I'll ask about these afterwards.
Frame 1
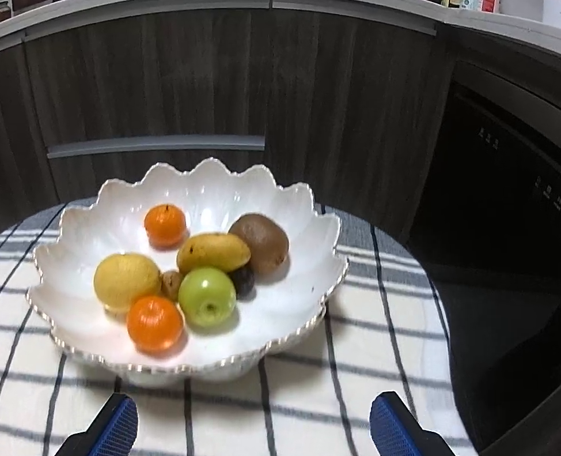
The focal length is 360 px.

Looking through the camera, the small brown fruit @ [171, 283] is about 297 millimeters away.
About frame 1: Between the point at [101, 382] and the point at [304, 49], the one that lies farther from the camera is the point at [304, 49].
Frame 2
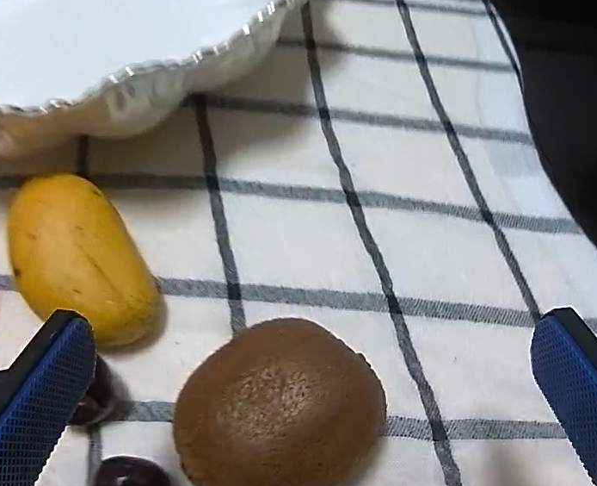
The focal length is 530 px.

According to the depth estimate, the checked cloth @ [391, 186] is 232 millimeters from the camera.
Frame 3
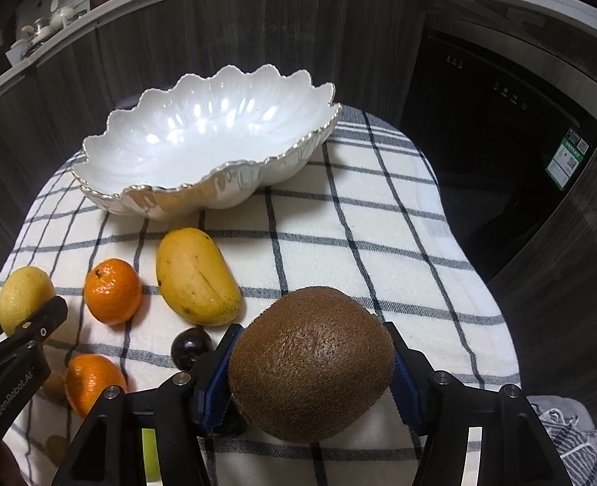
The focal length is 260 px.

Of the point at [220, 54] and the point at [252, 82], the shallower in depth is the point at [252, 82].
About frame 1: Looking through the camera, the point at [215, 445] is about 209 millimeters away.
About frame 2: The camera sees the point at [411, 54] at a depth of 281 millimeters.
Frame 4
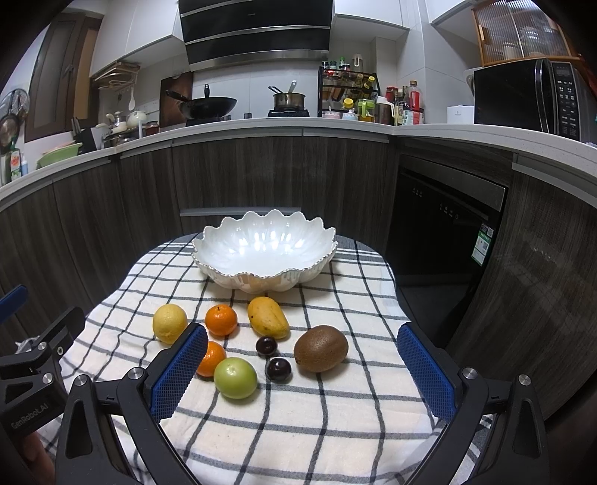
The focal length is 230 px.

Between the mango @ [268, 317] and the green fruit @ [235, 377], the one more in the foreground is the green fruit.
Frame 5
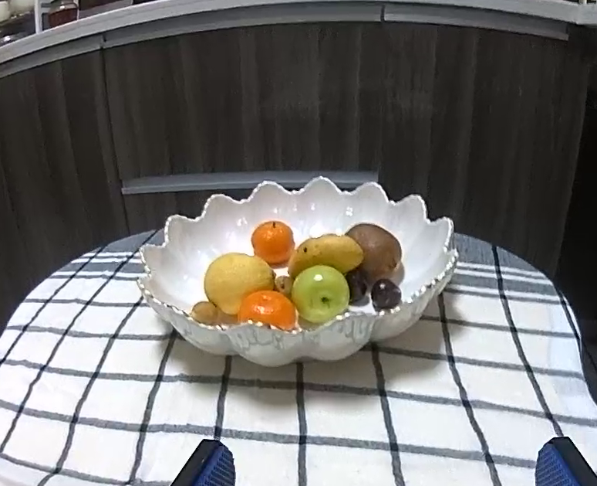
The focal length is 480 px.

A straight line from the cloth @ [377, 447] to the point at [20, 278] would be 1211 millimeters long.
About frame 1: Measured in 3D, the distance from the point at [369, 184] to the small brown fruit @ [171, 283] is 673 millimeters.
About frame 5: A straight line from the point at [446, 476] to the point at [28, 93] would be 1149 millimeters long.
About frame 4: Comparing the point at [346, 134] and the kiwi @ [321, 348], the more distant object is the point at [346, 134].
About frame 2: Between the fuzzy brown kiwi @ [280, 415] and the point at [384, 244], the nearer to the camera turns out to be the fuzzy brown kiwi @ [280, 415].
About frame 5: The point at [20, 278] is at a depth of 1160 millimeters.
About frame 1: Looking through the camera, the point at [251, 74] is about 720 millimeters away.
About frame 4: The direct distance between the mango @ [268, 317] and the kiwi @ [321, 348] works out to 92 millimeters.
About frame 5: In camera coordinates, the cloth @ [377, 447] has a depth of 279 millimeters.
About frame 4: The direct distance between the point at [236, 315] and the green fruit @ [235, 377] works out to 115 millimeters.
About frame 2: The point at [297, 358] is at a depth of 142 millimeters.
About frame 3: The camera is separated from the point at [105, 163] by 217 millimeters.
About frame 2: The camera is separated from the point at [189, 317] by 197 millimeters.
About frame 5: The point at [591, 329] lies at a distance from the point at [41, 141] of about 1248 millimeters.
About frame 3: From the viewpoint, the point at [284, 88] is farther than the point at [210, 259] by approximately 136 millimeters.
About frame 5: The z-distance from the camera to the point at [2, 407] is 331 millimeters.
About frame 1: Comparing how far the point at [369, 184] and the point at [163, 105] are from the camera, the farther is the point at [369, 184].
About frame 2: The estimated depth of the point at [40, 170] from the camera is 229 millimeters.
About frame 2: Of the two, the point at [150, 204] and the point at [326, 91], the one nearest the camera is the point at [150, 204].
